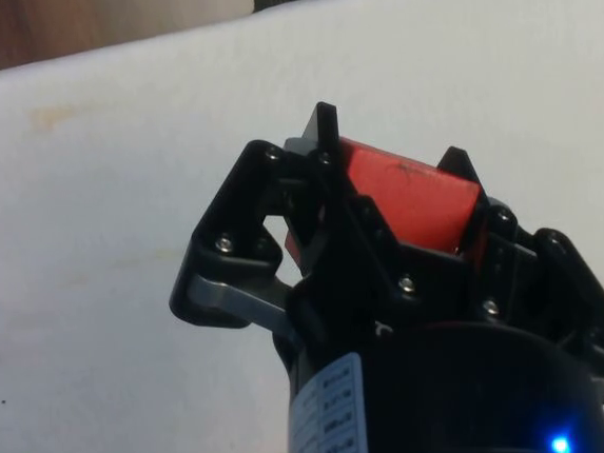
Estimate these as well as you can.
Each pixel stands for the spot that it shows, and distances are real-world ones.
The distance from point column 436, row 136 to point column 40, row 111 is 30.8 cm.
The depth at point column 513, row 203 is 56.9 cm.
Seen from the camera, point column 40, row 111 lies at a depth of 46.5 cm.
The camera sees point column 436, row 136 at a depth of 53.9 cm.
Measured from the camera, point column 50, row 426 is 52.0 cm away.
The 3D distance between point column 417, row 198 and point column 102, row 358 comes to 39.3 cm.
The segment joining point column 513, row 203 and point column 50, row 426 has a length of 43.4 cm.
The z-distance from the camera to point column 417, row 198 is 19.6 cm.
